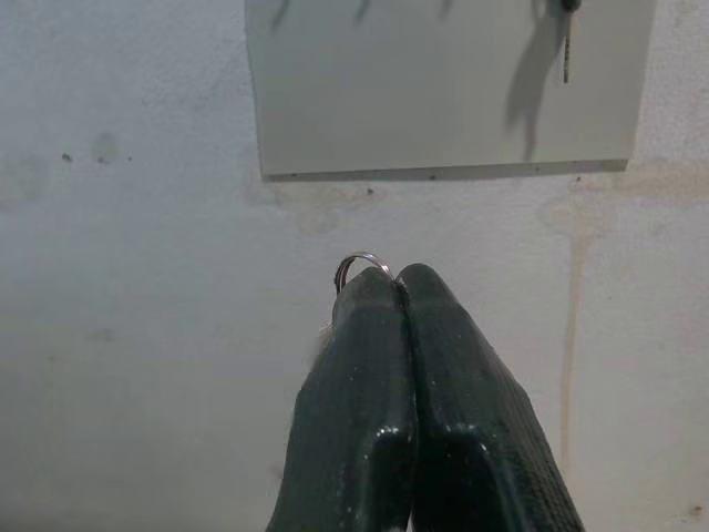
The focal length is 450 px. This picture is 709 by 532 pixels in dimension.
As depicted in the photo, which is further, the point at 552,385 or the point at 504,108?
the point at 552,385

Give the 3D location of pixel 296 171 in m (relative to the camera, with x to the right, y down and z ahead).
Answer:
(-0.054, -0.081, 0.409)

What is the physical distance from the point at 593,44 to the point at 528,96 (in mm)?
56

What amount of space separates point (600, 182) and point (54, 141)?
19.65 inches

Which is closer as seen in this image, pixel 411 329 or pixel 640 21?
pixel 411 329

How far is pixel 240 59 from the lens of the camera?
1.255ft

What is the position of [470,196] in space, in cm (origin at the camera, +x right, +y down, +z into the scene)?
(10.0, -5.6, 39.5)

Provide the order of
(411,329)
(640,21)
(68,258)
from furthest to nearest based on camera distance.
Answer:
(68,258), (640,21), (411,329)

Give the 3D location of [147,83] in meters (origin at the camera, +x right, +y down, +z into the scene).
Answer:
(-0.185, -0.158, 0.400)

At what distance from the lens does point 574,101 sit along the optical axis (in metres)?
0.355

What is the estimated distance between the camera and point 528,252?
0.406m

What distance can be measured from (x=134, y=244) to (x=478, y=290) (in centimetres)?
34.4

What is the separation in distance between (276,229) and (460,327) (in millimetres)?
375

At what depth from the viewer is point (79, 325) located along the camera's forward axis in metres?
0.498

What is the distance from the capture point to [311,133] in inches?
15.56

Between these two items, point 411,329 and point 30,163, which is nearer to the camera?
point 411,329

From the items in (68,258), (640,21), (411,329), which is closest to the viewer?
(411,329)

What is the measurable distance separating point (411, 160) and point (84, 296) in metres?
0.376

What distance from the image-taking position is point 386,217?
413 millimetres

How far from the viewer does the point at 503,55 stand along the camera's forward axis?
1.146 feet

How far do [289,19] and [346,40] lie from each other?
0.049m

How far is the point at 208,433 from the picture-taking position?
0.527 m

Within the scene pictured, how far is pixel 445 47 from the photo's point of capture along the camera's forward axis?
1.159ft
